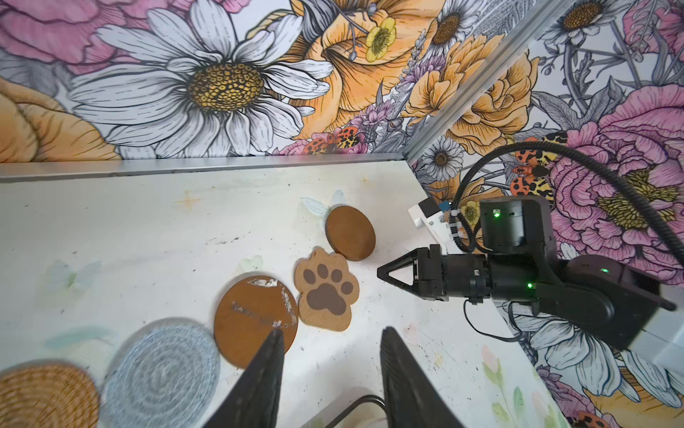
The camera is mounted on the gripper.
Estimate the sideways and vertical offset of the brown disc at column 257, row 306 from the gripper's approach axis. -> 10.1 cm to the left, 17.6 cm down
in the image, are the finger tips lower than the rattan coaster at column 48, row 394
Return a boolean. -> False
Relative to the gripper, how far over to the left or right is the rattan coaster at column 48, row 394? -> 25.9 cm to the left
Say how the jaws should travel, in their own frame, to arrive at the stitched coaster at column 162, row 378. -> 18.1 cm to the left, 18.1 cm down, 9.3 cm forward
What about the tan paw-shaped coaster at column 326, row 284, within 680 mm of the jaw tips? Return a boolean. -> True
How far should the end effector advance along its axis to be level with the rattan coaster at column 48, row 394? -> 6.5 cm
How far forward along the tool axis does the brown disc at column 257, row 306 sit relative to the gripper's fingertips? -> 17.7 cm
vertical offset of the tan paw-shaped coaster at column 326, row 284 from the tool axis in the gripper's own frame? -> 19.9 cm down
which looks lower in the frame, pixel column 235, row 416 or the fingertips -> Pixel column 235, row 416
